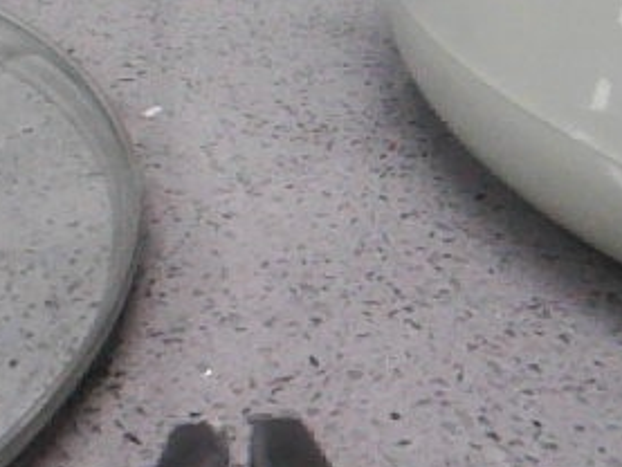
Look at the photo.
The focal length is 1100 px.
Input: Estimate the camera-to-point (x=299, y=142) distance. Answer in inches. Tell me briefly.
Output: Roughly 10.6 inches.
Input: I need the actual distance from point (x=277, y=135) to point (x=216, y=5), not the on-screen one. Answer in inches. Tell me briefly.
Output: About 3.1 inches.
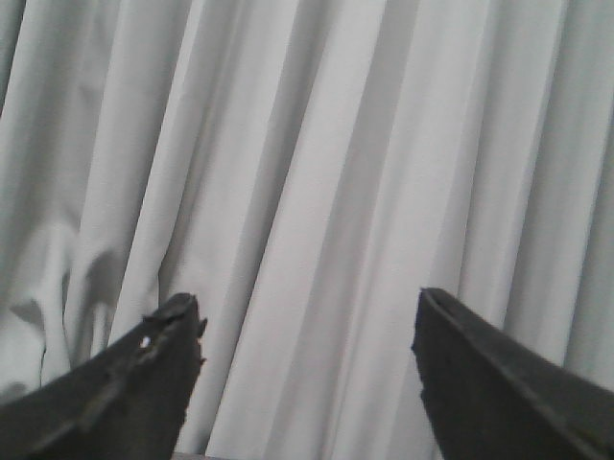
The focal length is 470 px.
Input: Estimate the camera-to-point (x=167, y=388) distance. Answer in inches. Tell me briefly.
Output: Roughly 3.5 inches.
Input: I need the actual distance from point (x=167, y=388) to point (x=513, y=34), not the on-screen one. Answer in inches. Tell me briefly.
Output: About 31.4 inches.
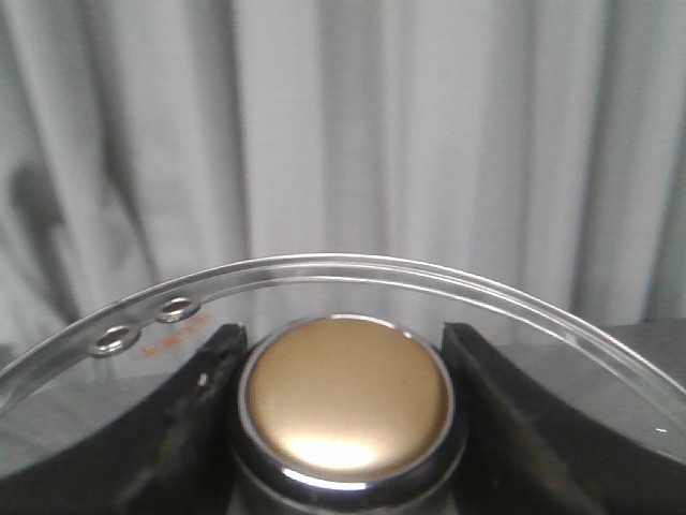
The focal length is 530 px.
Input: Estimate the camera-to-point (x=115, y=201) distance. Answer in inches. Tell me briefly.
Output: Roughly 20.9 inches.
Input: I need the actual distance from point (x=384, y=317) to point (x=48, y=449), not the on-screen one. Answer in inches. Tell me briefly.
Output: About 5.4 inches.
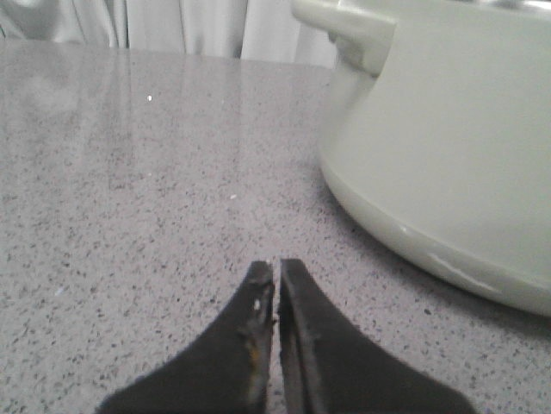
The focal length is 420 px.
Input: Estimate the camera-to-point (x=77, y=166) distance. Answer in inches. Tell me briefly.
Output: Roughly 11.9 inches.
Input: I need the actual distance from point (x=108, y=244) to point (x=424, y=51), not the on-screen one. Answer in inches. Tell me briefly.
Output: About 7.2 inches.
